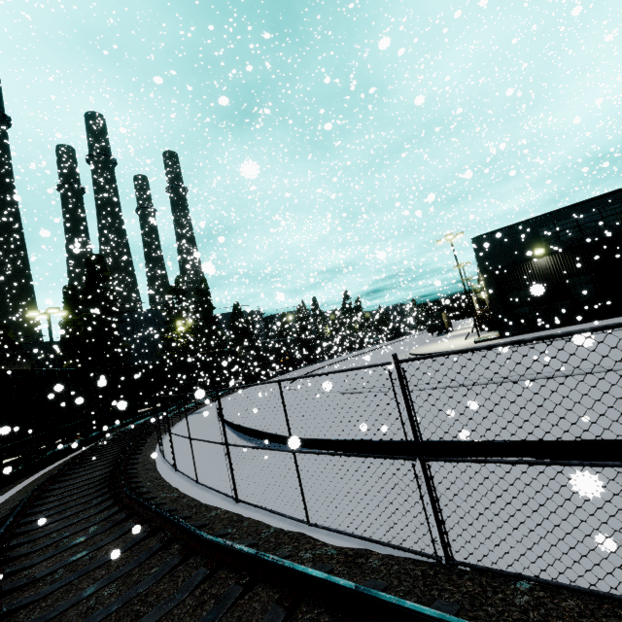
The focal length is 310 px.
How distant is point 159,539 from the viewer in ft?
15.0

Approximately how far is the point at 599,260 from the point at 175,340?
42578 millimetres

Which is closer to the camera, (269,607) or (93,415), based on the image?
(269,607)

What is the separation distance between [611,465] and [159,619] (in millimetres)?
4387

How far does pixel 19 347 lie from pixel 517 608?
168ft

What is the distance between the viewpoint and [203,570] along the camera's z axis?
3.66m

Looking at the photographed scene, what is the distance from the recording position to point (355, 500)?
4871 mm

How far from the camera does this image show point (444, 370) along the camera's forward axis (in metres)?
16.1

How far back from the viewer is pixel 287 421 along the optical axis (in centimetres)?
457

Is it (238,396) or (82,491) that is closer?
(82,491)

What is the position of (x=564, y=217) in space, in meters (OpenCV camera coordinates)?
(17.35, -6.43, 21.31)

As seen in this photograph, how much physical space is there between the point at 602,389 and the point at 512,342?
254 inches

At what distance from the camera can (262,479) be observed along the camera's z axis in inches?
261

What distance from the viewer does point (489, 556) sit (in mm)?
3137

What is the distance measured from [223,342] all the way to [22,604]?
44999mm

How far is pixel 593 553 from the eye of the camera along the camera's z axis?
2898 mm

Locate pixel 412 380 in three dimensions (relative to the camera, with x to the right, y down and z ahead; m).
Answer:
(5.03, 3.44, 15.40)

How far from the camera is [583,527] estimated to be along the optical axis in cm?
325

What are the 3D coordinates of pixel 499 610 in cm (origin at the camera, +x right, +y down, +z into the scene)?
(150, 239, 247)

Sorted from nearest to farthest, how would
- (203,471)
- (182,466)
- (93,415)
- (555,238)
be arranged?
(203,471) < (182,466) < (93,415) < (555,238)

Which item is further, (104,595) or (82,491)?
(82,491)

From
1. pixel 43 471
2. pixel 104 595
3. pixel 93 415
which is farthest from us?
pixel 93 415

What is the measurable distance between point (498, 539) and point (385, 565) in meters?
1.25
